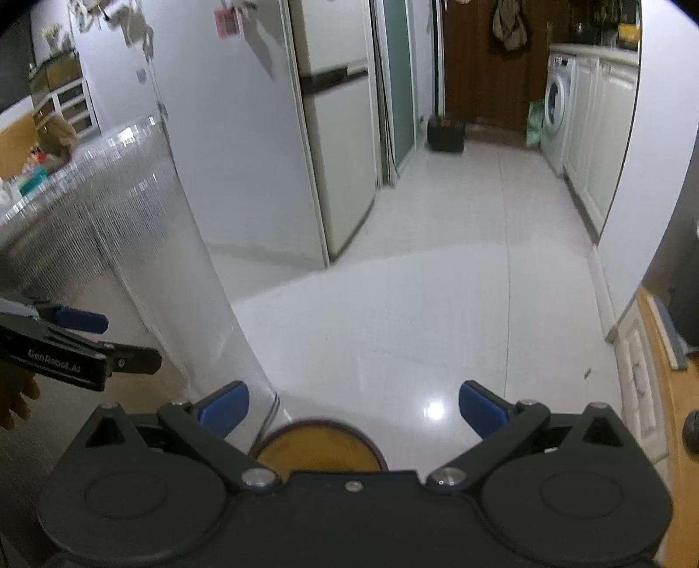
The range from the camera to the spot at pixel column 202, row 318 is 0.508 m.
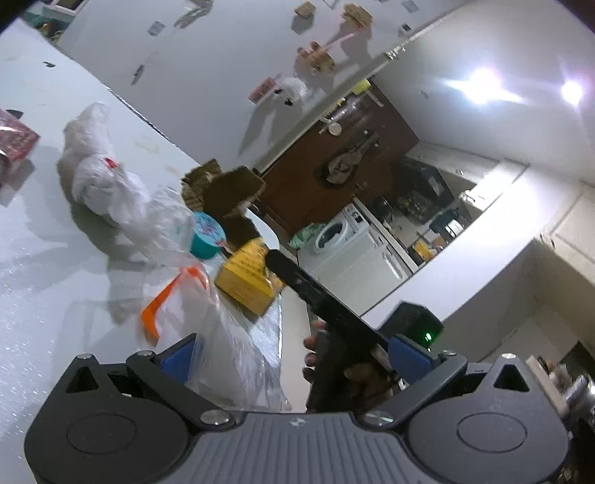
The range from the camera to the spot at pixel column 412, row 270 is 1.623 m.
